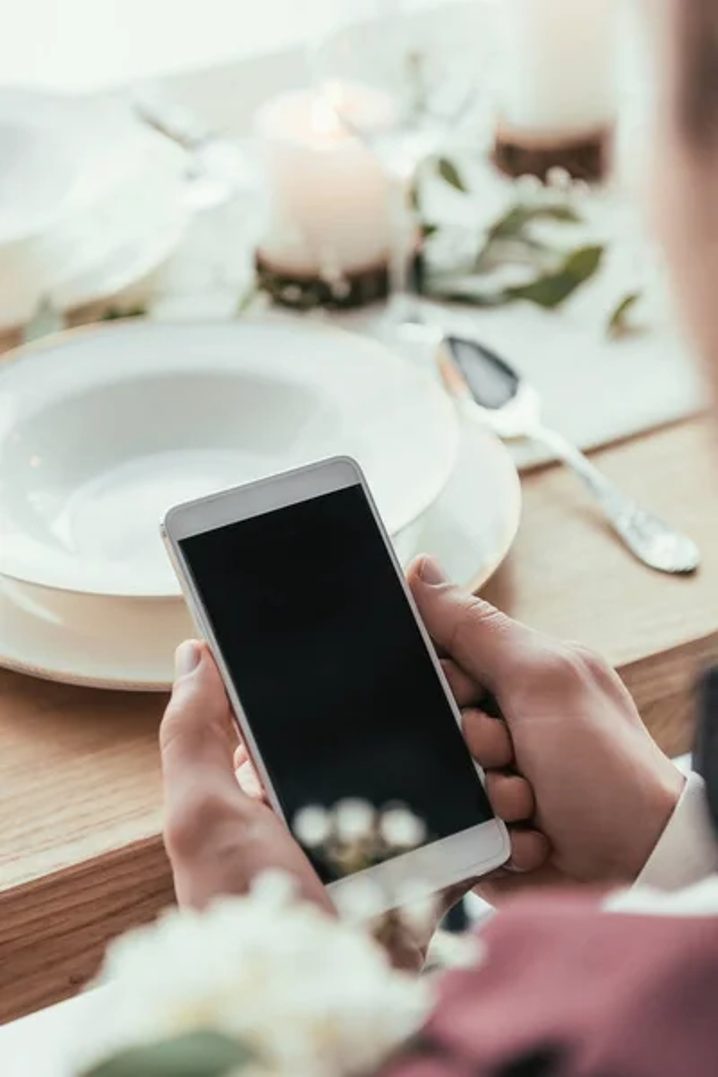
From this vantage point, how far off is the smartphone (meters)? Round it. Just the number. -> 0.83
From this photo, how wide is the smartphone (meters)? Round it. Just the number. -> 0.07
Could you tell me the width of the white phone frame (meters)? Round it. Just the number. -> 0.07
